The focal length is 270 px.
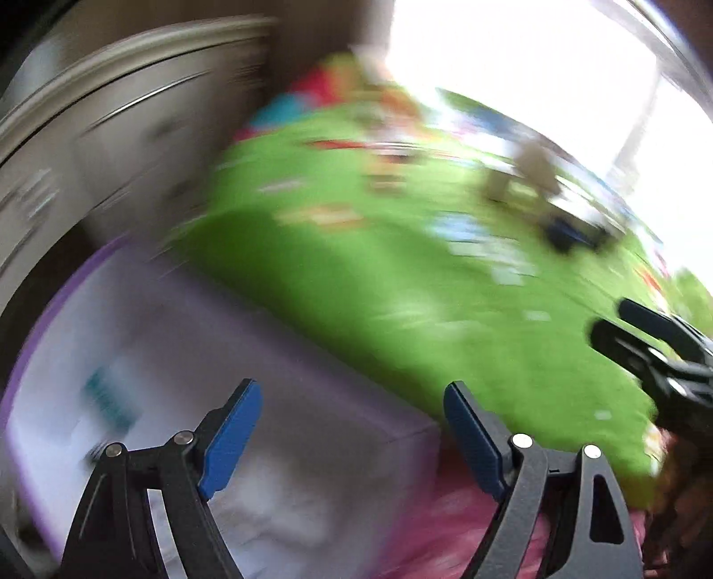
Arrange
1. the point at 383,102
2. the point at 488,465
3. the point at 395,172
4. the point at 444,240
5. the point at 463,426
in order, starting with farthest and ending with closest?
the point at 383,102 > the point at 395,172 > the point at 444,240 > the point at 463,426 > the point at 488,465

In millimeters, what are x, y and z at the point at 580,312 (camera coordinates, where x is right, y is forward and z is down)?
(229, 203, 6)

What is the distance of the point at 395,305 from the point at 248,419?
0.373 ft

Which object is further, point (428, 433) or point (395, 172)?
point (395, 172)

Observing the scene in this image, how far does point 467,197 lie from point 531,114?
1.508 feet

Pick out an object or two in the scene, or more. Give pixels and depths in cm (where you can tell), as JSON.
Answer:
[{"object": "teal box", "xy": [109, 397]}, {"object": "purple-rimmed box", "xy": [312, 392], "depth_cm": 15.4}]

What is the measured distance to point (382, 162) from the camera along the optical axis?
0.29m

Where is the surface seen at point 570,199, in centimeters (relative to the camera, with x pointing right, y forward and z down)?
(32.1, 28.3, -15.7)

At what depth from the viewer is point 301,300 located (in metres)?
0.17

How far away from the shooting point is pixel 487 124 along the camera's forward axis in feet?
1.49

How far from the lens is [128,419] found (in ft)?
0.44

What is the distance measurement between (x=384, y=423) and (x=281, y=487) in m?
0.07

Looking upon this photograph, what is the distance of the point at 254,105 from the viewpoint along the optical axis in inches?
15.50

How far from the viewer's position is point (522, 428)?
0.14 meters

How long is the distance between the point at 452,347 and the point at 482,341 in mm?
26

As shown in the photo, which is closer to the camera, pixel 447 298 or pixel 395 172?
pixel 447 298

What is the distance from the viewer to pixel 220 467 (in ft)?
0.22

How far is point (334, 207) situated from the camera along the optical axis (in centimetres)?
20.9
